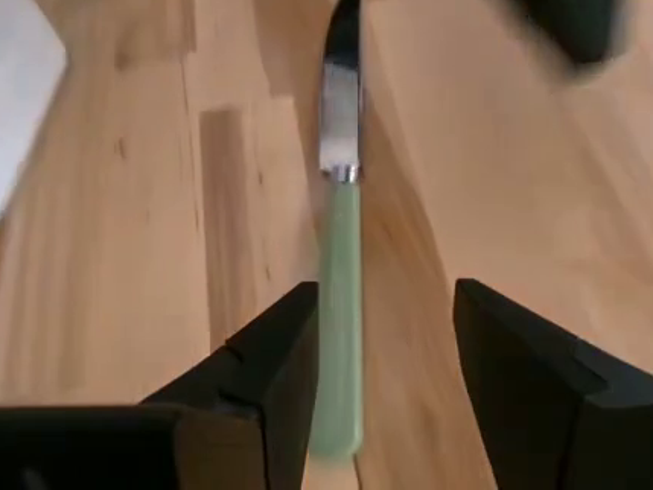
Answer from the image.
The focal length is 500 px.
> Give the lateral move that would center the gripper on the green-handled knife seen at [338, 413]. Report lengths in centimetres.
Left 1.2 cm.
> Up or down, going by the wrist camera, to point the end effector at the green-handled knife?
Down.
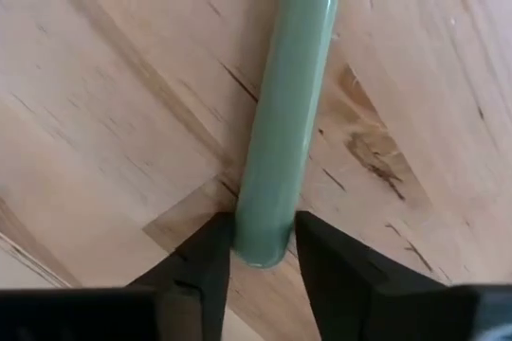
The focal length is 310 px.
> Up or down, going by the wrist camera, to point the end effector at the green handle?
Up.
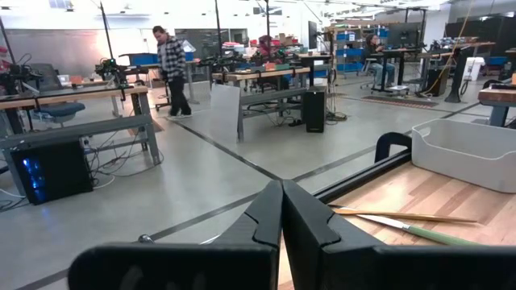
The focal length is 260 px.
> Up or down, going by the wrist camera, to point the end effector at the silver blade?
Down.
